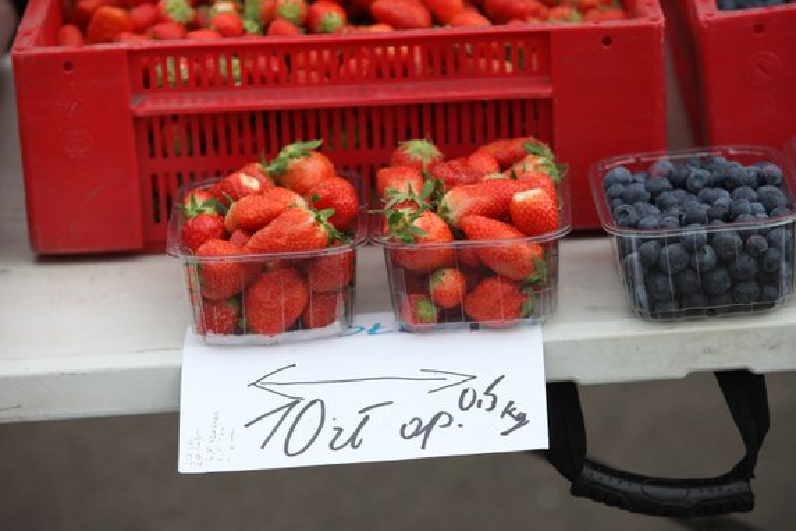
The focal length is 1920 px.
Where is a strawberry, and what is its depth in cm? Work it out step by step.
Position in the image: (479, 199)
Edges: (437, 212), (529, 186)
Span in the image = sqrt((529 - 437)**2 + (212 - 186)**2) = 96 px
Actual span ~ 7.8 cm
Depth = focal length * actual span / span in the image = 1920 * 7.8 / 96 = 156.0 cm
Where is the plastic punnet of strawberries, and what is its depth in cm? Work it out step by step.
Position in the image: (270, 250)
Edges: (212, 342), (327, 158)
Span in the image = sqrt((327 - 212)**2 + (342 - 158)**2) = 217 px
Actual span ~ 17.7 cm
Depth = focal length * actual span / span in the image = 1920 * 17.7 / 217 = 156.6 cm
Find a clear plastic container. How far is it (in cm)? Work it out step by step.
Position in the image: (478, 276)
Edges: (390, 289), (558, 266)
Span in the image = sqrt((558 - 390)**2 + (289 - 266)**2) = 170 px
Actual span ~ 13.8 cm
Depth = focal length * actual span / span in the image = 1920 * 13.8 / 170 = 155.9 cm
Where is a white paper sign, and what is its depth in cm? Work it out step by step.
Position in the image: (362, 397)
Edges: (181, 411), (543, 383)
Span in the image = sqrt((543 - 181)**2 + (411 - 383)**2) = 363 px
Actual span ~ 29.1 cm
Depth = focal length * actual span / span in the image = 1920 * 29.1 / 363 = 153.9 cm
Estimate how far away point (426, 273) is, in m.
1.551
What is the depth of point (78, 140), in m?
1.786
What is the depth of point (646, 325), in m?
1.588
